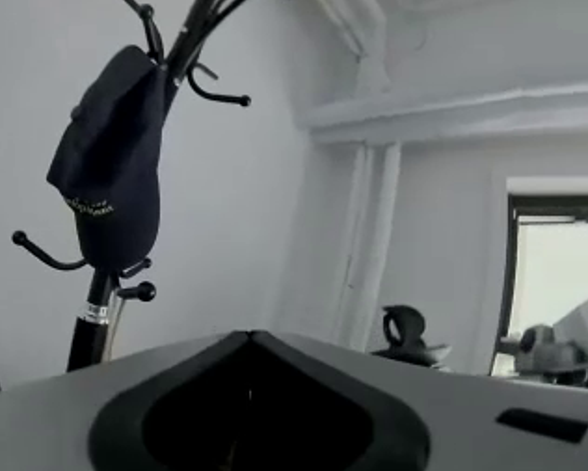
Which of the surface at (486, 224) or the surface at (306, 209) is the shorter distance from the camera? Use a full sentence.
Of the two, the surface at (486, 224) and the surface at (306, 209), the one nearest the camera is the surface at (486, 224).

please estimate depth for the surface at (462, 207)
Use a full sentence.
The surface at (462, 207) lies at roughly 1.45 m from the camera.

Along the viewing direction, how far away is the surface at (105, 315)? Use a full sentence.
Looking through the camera, the surface at (105, 315) is about 0.34 m away.

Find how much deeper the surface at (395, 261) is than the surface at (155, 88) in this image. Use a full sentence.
From the camera, the surface at (395, 261) is more distant than the surface at (155, 88) by 1.27 m.

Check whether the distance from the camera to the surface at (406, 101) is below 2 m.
yes

